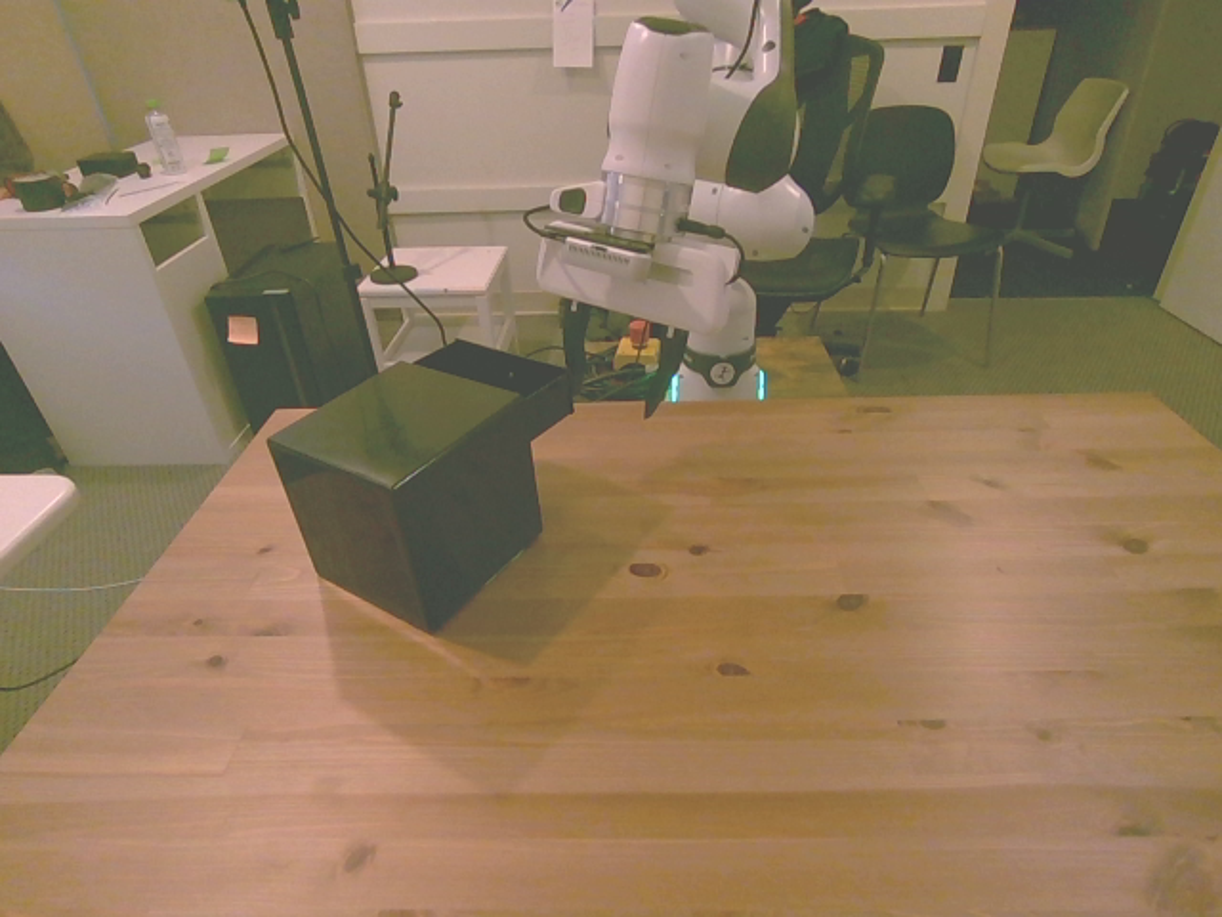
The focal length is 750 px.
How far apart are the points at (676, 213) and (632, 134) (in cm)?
7.5
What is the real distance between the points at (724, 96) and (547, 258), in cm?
22.3
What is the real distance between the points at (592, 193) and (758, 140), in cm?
16.3
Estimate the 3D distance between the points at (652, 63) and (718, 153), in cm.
12.1
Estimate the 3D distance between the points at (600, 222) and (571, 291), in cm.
8.2
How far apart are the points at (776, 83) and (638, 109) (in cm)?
17.3
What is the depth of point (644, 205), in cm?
65.3
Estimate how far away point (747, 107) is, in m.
0.691
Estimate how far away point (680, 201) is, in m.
0.662
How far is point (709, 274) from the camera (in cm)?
66.0
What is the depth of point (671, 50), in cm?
60.9
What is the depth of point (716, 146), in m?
0.703
